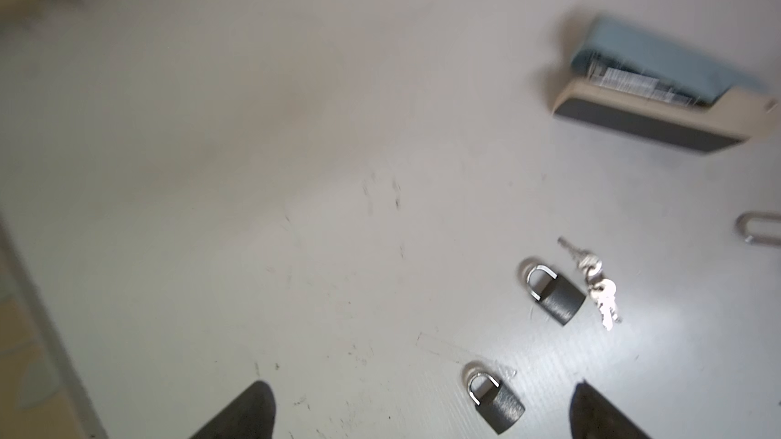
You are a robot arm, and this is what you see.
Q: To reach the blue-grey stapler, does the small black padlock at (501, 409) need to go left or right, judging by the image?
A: right
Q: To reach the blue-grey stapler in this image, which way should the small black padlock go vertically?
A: up
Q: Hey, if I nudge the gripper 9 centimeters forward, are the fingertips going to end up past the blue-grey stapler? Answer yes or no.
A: no
